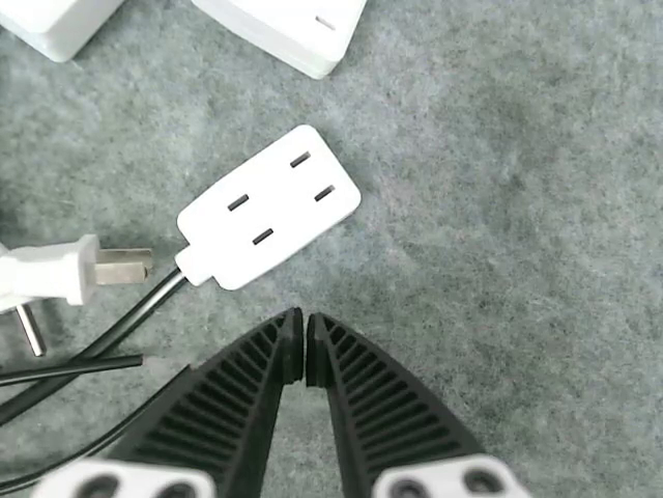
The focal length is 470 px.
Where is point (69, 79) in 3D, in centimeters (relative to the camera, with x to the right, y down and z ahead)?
(-8.1, -5.2, 15.0)

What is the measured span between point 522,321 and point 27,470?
16.6 centimetres

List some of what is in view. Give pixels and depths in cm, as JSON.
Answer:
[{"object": "loose white two-prong plug", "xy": [57, 274], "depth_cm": 12.8}, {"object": "white socket", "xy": [267, 208], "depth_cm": 14.0}]

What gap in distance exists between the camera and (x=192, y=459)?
8.2cm

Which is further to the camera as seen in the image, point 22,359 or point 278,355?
point 22,359

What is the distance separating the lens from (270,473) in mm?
150

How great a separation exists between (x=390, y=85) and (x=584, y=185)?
80mm

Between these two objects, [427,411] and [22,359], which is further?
[22,359]

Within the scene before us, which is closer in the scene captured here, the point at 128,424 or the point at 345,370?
the point at 345,370

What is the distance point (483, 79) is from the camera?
171 mm

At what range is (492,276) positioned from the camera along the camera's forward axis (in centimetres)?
16.6

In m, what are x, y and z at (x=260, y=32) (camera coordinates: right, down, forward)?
(-0.021, -0.066, 0.149)

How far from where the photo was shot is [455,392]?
0.16 m

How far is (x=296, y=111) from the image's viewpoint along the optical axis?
0.16 metres

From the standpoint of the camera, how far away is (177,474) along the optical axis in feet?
0.24

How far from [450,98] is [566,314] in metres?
0.09

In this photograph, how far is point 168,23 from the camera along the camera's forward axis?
0.511 ft

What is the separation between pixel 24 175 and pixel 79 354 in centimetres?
5.8
